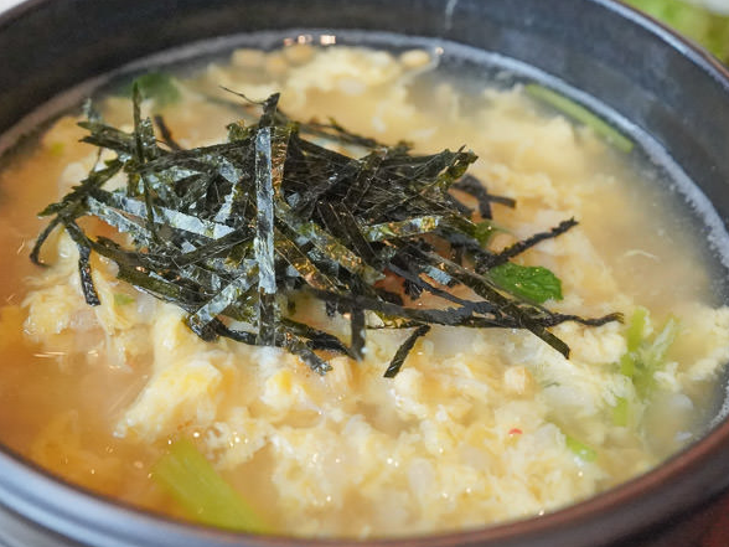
**Measure how far the green vegetable in soup located at (x=203, y=489) and the scrambled egg in soup located at (x=349, y=414) are from each other. Answer in centimeters. Leave out the unit.**
2.1

**whats closer to the camera the point at (x=609, y=26) or the green vegetable in soup located at (x=203, y=489)**
green vegetable in soup located at (x=203, y=489)

**Estimate how far from the lens the scrambled egg in soup located at (x=349, y=414) is. Answer in centimeters. Leave out the unit.**
20.3

**how far away is the shredded nori seaweed from the camera in this shot
Answer in centimeters. Leave out the unit.**
21.3

**Can you tell how far the point at (x=677, y=266) is from the camera, in centimeters? Leave out the unit.**
22.8

**What's the z-distance of the point at (x=412, y=130) from the camera, in centimeters? Leave out the unit.**
25.7

